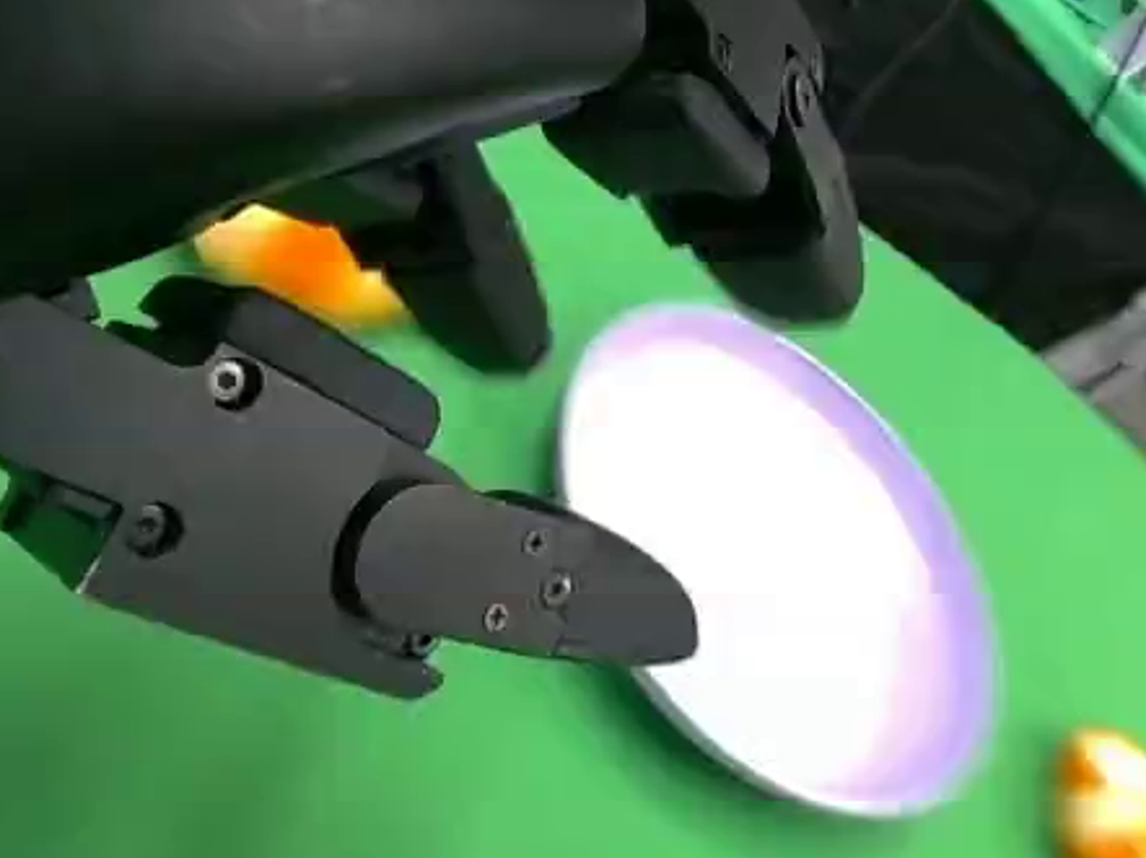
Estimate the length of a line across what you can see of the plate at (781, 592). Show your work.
Actual size ~ 19.1 cm
Opposite edges: (680, 307), (882, 818)
Size in the image = sqrt((882 - 680)**2 + (818 - 307)**2) = 549 px
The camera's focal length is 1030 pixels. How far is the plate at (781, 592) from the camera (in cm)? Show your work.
Distance from the camera = focal length * actual size / size in the image = 1030 * 19.1 / 549 = 35.8 cm
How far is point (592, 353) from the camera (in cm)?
35.2
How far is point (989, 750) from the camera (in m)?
0.388
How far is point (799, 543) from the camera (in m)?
0.390
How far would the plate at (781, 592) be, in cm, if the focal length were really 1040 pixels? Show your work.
Distance from the camera = focal length * actual size / size in the image = 1040 * 19.1 / 549 = 36.2 cm
